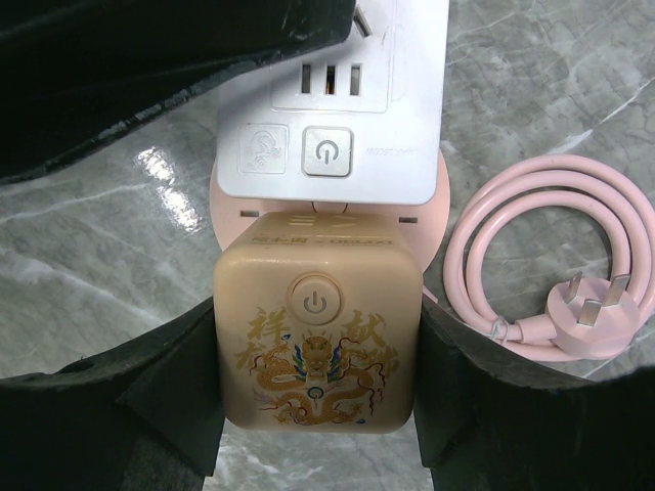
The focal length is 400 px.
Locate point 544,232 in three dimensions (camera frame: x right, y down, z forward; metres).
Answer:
(0.104, -0.005, 0.199)

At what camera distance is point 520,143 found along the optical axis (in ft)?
0.630

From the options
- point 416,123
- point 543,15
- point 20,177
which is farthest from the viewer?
point 543,15

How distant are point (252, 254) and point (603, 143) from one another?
0.182 metres

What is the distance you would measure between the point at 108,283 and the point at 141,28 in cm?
16.7

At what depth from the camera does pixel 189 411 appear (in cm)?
9.8

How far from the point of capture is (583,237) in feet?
0.654

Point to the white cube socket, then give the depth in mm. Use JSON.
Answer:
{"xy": [353, 114], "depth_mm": 101}

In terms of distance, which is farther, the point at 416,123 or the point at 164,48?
the point at 416,123

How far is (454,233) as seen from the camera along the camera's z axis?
0.639 ft

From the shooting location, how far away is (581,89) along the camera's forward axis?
0.188 meters

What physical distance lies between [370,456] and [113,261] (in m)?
0.170

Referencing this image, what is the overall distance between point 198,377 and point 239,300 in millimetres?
23

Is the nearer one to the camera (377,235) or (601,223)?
(377,235)

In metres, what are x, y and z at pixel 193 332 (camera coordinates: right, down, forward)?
(-0.035, 0.023, 0.101)

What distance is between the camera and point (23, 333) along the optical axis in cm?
20.6

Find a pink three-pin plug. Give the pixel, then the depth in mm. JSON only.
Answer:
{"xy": [599, 308], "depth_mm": 176}

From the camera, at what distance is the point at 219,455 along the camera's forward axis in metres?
0.217

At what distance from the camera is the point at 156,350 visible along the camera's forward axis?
3.40 inches
